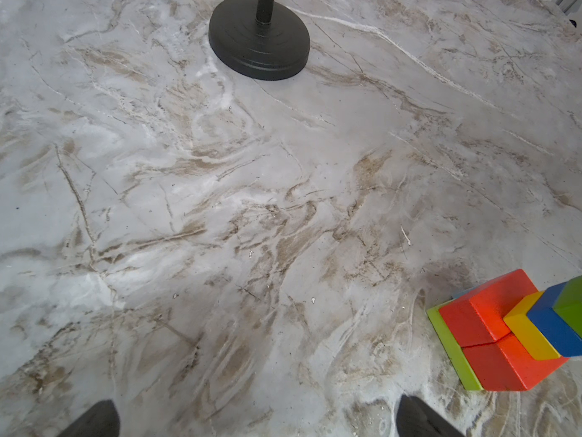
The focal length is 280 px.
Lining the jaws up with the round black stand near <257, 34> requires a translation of 0.2 cm right and 15.0 cm up.
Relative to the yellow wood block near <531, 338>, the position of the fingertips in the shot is lower.
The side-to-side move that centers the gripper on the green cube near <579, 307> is 17.2 cm right.
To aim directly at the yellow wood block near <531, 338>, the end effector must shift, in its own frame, down.
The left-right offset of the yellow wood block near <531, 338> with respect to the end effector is 17.3 cm right.
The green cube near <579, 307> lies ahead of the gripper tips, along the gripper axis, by 6.0 cm.
